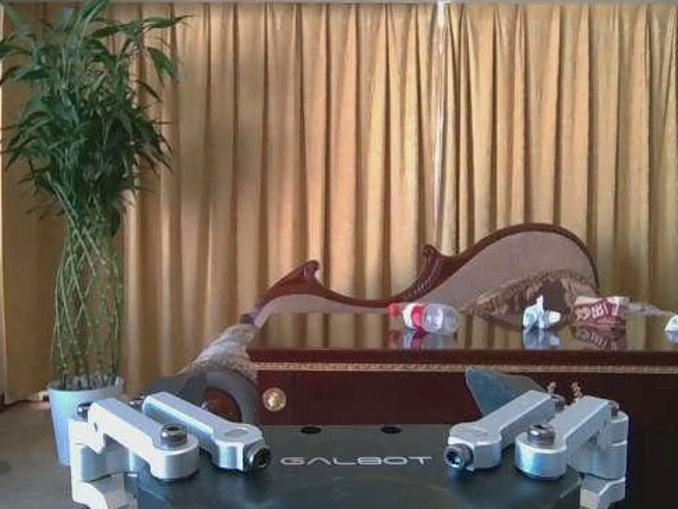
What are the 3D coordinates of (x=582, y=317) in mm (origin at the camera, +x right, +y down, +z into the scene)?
(577, 149, 1333)

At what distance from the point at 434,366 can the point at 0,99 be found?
3.097 metres

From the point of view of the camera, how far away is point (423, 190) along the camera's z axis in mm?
3185

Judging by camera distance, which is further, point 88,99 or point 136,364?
point 136,364

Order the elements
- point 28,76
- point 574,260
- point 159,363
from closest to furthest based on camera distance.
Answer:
point 28,76, point 574,260, point 159,363

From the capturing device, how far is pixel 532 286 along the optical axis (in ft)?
7.904

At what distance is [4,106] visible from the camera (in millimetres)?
3034

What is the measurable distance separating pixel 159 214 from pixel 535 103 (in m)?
2.274

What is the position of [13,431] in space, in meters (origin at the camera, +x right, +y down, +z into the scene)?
(-1.691, 0.921, 2.751)

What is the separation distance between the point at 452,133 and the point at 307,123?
836 mm

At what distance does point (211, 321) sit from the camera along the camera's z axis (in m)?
3.189

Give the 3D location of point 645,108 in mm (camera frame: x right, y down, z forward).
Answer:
(1765, -847, 3241)

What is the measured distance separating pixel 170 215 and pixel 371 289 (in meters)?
1.238

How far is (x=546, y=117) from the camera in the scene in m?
3.238

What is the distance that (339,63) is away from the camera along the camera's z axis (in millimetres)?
3153

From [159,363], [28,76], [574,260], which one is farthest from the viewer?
[159,363]

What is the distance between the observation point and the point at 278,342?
1.083 meters

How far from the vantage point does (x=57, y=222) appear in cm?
304.6

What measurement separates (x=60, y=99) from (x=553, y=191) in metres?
2.644

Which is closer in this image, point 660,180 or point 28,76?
point 28,76

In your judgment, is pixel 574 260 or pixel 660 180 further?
pixel 660 180

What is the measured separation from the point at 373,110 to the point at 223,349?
5.814 feet

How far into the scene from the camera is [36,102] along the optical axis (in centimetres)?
236.4
